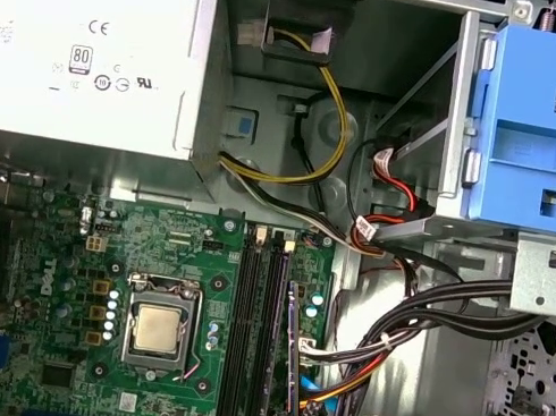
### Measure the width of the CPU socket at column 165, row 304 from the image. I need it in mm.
Approx. 49mm

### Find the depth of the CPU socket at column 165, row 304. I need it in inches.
Approx. 13in

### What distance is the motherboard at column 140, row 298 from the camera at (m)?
Approx. 0.32m

